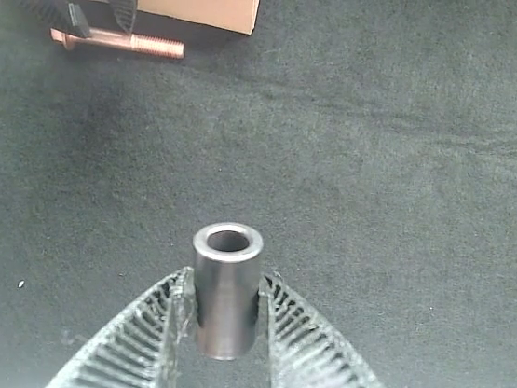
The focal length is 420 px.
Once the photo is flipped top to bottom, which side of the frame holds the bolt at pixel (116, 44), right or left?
Left.
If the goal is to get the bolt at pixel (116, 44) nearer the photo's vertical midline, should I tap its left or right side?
Left.
